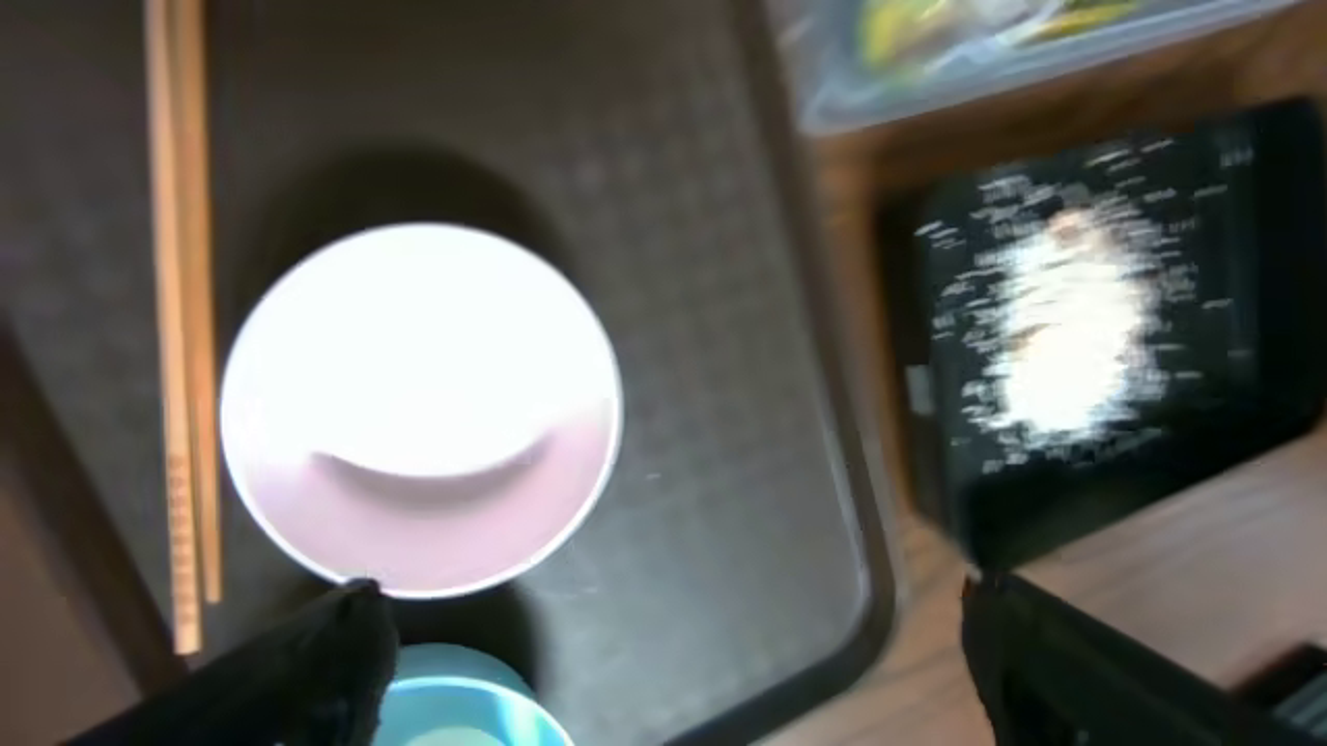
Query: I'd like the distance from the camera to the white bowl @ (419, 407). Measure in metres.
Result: 0.253
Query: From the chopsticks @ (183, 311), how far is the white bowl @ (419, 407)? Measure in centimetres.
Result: 8.2
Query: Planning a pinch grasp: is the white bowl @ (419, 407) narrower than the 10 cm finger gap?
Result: no
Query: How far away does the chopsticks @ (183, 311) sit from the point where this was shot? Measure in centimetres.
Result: 22.5
